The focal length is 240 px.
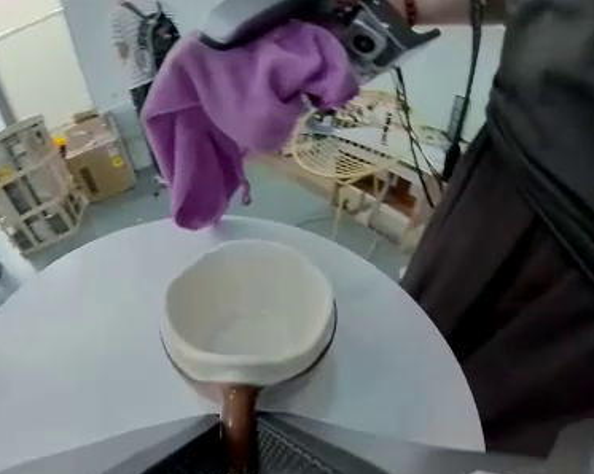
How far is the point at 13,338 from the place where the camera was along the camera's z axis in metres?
0.127

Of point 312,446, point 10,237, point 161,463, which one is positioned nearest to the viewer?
point 161,463

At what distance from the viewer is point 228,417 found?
80mm

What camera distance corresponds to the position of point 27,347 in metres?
0.125

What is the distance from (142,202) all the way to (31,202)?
918 millimetres

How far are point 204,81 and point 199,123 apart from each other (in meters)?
0.032

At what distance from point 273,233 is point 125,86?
2.891m

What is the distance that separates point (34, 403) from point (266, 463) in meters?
0.205

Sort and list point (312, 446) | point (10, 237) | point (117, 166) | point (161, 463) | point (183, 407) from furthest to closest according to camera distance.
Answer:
1. point (117, 166)
2. point (10, 237)
3. point (183, 407)
4. point (312, 446)
5. point (161, 463)

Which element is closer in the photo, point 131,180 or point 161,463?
point 161,463

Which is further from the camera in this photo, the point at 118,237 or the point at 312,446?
the point at 118,237

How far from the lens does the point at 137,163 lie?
2380 millimetres

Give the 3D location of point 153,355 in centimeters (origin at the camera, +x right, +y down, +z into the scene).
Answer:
(-11.3, 9.3, 15.3)

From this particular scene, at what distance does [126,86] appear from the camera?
6.658ft

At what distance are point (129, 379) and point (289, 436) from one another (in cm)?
14.5

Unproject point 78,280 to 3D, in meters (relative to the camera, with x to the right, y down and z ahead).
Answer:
(-0.253, 0.039, 0.207)

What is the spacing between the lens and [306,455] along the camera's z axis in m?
0.059

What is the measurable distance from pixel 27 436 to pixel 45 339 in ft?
0.333

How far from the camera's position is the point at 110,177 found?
6.152 feet

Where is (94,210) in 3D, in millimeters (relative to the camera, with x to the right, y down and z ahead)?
(-1769, -343, 1728)

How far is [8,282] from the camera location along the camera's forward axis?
0.958 meters

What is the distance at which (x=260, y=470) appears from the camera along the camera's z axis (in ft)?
0.247

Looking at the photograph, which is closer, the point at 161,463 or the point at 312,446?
the point at 161,463
